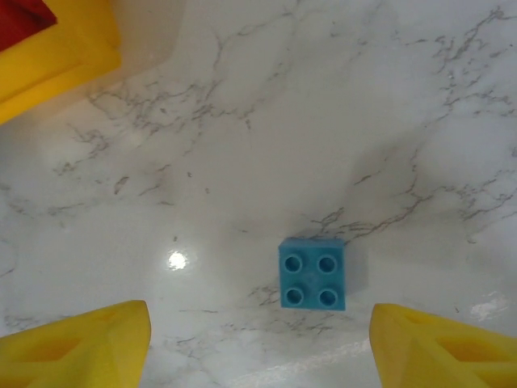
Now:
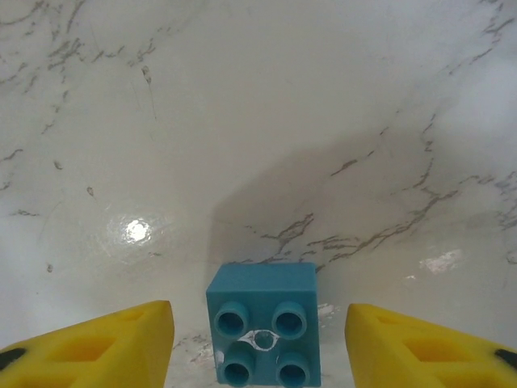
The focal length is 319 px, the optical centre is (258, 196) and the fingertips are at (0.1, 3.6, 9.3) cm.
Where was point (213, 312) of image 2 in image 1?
[282, 258]
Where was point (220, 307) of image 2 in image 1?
[287, 255]
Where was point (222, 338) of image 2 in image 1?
[287, 273]
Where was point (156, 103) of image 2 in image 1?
[252, 140]
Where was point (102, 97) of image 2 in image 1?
[221, 136]
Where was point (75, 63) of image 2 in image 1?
[207, 117]
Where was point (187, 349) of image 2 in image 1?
[258, 296]
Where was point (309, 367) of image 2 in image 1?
[338, 294]
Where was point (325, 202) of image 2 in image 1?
[351, 201]
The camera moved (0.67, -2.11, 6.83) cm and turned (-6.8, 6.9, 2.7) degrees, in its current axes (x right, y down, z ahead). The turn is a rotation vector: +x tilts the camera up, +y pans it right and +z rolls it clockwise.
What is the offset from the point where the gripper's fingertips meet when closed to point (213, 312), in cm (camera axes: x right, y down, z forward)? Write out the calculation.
In image 1: (282, 258)
Lens distortion: small
Corrected for the turn = (282, 258) rotated by (6.8, -6.9, -2.7) degrees = (245, 219)
Shift in y = 219 - 312 = -93 px
Pixels from centre = 219 - 196 = 23 px
Depth = (focal length * move down - pixels from centre * move ahead) / shift = (319 * (-2.11) - 23 * 6.83) / (-93) = (-673.09 - 157.09) / (-93) = -830.18 / (-93) = 8.9 cm
Right of the camera = (x - centre x) * depth / focal length = (213 - 258) * 8.9 / 319 = -1.3 cm
Down from the camera = (y - centre y) * depth / focal length = (312 - 196) * 8.9 / 319 = 3.2 cm
Offset = (right, down, depth) - fingertips = (-1.3, 3.2, 8.9) - (0.1, 3.6, 9.3) = (-1.4, -0.4, -0.4) cm
Is that point where the fingertips would close? yes
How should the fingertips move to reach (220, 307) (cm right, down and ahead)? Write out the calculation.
In image 1: (287, 255)
Lens distortion: small
Corrected for the turn = (287, 255) rotated by (6.8, -6.9, -2.7) degrees = (250, 216)
Shift in y = 216 - 307 = -91 px
Pixels from centre = 216 - 196 = 20 px
Depth = (focal length * move down - pixels from centre * move ahead) / shift = (319 * (-2.11) - 20 * 6.83) / (-91) = (-673.09 - 136.6) / (-91) = -809.69 / (-91) = 8.9 cm
Right of the camera = (x - centre x) * depth / focal length = (220 - 258) * 8.9 / 319 = -1.1 cm
Down from the camera = (y - centre y) * depth / focal length = (307 - 196) * 8.9 / 319 = 3.1 cm
Offset = (right, down, depth) - fingertips = (-1.1, 3.1, 8.9) - (0.1, 3.6, 9.3) = (-1.2, -0.5, -0.4) cm
Is that point where the fingertips would close? yes
